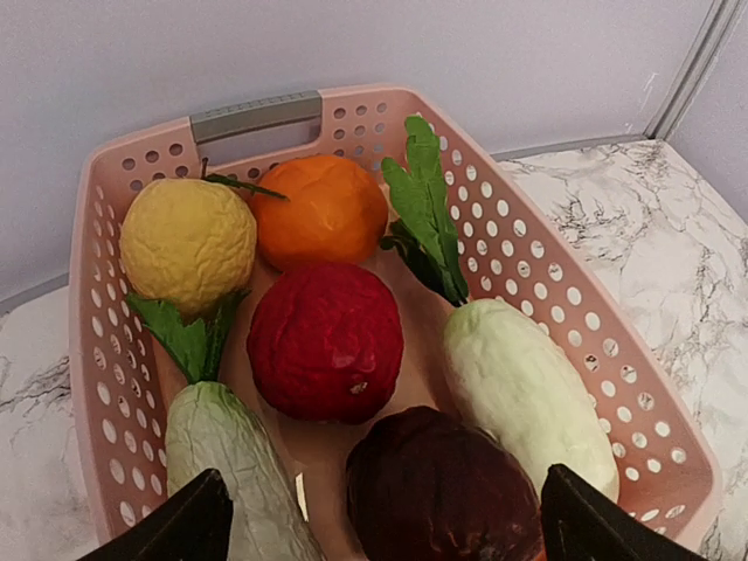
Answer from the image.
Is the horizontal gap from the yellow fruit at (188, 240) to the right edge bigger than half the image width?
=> yes
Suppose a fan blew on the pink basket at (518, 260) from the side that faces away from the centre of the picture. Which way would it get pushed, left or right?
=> left
